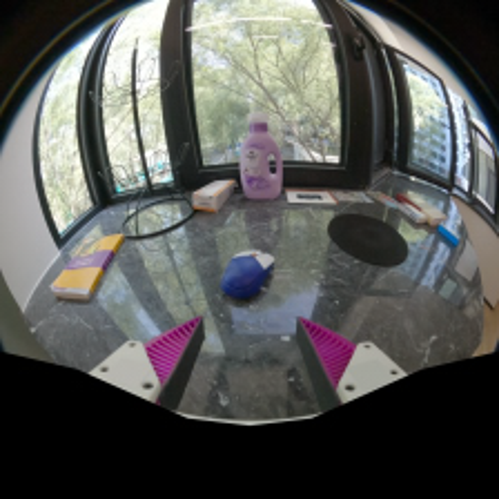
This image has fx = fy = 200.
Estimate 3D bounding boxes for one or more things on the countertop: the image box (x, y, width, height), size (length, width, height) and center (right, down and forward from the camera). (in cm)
- blue computer mouse: [221, 250, 53, 49], [9.0, 5.4, 4.1], [0.1, 3.9, 30.4] cm

